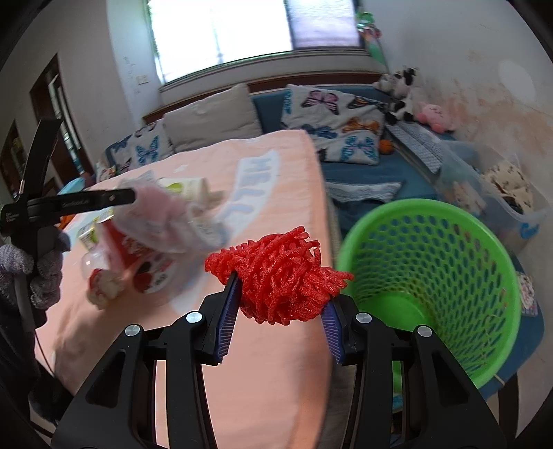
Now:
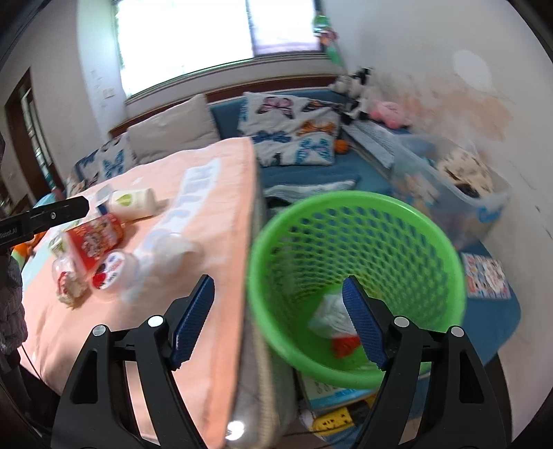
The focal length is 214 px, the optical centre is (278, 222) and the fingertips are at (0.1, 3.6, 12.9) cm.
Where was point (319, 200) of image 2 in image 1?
[398, 206]
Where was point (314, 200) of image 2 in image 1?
[393, 206]
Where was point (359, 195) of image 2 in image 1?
[434, 205]
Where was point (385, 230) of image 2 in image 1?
[451, 241]
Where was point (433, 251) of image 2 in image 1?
[494, 266]
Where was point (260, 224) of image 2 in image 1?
[337, 227]
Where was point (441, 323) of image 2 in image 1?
[498, 336]
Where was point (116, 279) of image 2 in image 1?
[166, 283]
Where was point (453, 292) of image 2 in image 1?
[512, 307]
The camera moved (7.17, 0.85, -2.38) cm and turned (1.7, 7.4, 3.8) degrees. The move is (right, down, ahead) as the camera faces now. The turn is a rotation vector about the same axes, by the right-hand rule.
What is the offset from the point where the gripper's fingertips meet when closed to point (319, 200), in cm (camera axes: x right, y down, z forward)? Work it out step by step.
Same point in image 1: (398, 206)
Lens distortion: too large to triangulate
Depth ≈ 31.1 cm
Right of the camera ≈ 6.1 cm
Down from the camera ≈ -3.3 cm
From the fingertips = (right, down, depth) - fingertips = (6.1, -3.3, 31.1) - (0.1, 3.6, 12.9) = (6.0, -6.9, 18.2) cm
Is that point where the fingertips would close? no
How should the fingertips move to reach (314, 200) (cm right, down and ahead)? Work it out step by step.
Same point in image 1: (393, 206)
Lens distortion: too large to triangulate
Depth ≈ 31.0 cm
Right of the camera = (x - centre x) * depth / focal length = (314 - 278) * 31.0 / 214 = 5.2 cm
Down from the camera = (y - centre y) * depth / focal length = (200 - 222) * 31.0 / 214 = -3.2 cm
From the fingertips = (right, down, depth) - fingertips = (5.2, -3.2, 31.0) - (0.1, 3.6, 12.9) = (5.1, -6.8, 18.1) cm
Is that point where the fingertips would close? no
